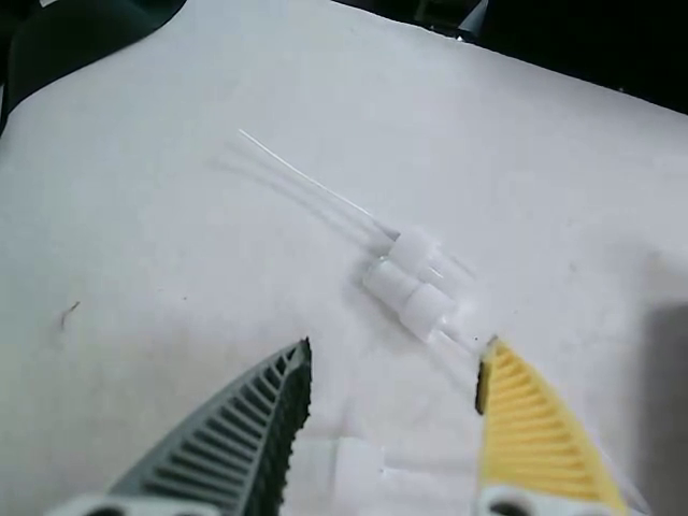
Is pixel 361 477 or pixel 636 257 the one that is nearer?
pixel 361 477

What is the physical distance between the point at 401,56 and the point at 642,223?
20.7 centimetres

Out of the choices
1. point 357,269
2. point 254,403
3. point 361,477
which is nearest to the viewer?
point 254,403

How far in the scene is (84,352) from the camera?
0.658ft

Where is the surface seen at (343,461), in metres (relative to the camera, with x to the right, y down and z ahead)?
(-0.001, 0.077, 0.187)

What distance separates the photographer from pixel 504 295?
24.8 cm

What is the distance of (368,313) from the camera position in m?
0.231

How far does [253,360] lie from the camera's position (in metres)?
0.208

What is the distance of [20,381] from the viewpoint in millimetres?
190

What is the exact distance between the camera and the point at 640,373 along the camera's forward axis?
23.0 cm

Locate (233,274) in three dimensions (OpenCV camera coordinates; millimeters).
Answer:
(-54, 7, 234)

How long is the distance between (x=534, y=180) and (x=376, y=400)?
185 mm

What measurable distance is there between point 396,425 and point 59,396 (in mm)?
133

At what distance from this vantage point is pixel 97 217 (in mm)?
243

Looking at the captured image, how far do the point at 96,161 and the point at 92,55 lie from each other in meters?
0.096

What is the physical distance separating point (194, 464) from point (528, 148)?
306 millimetres

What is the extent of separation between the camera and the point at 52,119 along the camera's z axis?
0.282m

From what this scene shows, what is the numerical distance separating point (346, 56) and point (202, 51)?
104mm

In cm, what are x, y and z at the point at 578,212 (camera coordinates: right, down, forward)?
(14.1, -2.9, 29.5)

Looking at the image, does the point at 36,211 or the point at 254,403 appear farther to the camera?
the point at 36,211

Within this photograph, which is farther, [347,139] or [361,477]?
[347,139]

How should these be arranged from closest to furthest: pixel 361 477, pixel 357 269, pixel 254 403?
1. pixel 254 403
2. pixel 361 477
3. pixel 357 269

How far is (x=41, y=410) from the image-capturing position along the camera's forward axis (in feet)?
0.604
